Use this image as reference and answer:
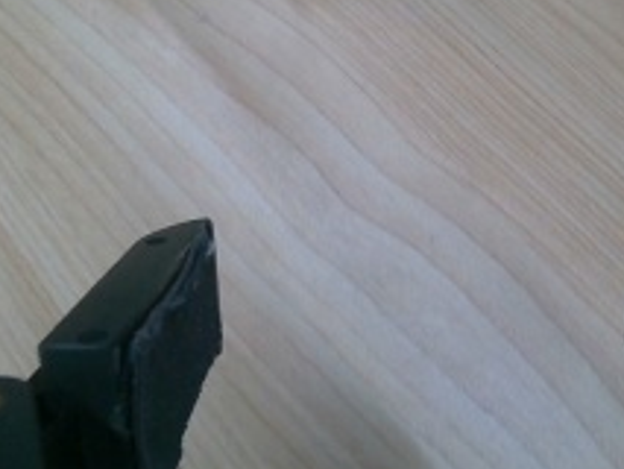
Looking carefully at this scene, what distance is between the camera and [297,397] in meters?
0.147

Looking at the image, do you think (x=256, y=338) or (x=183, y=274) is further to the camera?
(x=256, y=338)

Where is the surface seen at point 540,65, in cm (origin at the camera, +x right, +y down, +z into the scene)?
(7.4, -5.5, 19.8)

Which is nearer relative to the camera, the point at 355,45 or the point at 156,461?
the point at 156,461

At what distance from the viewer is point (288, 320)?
154mm

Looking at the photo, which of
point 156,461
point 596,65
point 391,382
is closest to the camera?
point 156,461

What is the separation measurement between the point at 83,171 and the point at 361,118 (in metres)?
0.075

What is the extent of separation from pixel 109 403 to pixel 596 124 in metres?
0.174

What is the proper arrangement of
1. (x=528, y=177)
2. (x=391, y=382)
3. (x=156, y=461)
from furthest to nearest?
1. (x=528, y=177)
2. (x=391, y=382)
3. (x=156, y=461)

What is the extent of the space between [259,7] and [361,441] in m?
0.127

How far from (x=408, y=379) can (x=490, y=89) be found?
95mm

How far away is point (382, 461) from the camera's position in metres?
0.144

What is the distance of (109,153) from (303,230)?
52 mm

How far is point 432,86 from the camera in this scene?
18.9cm

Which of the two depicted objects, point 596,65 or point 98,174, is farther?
point 596,65

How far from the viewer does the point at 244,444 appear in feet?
0.465

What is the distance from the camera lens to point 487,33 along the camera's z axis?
0.660 feet

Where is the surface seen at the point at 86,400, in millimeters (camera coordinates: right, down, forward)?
(-23, 17, 67)

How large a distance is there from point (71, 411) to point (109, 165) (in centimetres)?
10.6

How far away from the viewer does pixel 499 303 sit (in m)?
0.163

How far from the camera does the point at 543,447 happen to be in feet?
0.489

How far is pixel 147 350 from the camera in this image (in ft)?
0.233

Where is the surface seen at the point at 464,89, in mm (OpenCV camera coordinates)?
(47, -45, 190)
